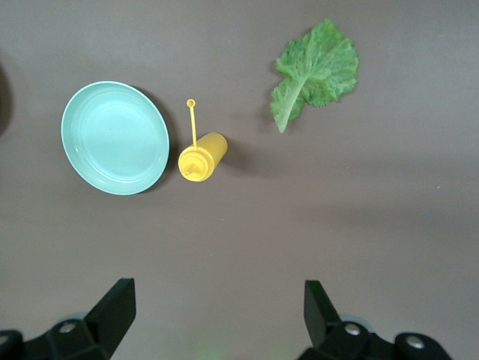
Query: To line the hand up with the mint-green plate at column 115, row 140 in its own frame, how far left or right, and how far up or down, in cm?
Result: The sideways and vertical offset from the gripper's axis to the mint-green plate at column 115, row 140 is 21.4cm to the left and 9.1cm up.
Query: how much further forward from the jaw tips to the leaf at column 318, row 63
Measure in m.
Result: The leaf at column 318, row 63 is 0.298m ahead.
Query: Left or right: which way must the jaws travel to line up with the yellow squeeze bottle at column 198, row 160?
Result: Looks like left.
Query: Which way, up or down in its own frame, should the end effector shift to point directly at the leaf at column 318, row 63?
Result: For pointing at the leaf at column 318, row 63, the required vertical shift in the tool frame is up.
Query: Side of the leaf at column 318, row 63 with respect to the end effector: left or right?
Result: Right!
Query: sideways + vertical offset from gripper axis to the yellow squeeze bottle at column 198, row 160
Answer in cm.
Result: The alignment correction needed for the yellow squeeze bottle at column 198, row 160 in the tool frame is 4.1cm to the left and 6.2cm up.
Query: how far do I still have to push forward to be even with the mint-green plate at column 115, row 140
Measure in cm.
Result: Estimated 37.5cm.
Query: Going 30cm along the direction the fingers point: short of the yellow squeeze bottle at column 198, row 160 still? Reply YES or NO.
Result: NO
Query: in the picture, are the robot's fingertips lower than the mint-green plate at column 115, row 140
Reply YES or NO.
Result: YES.
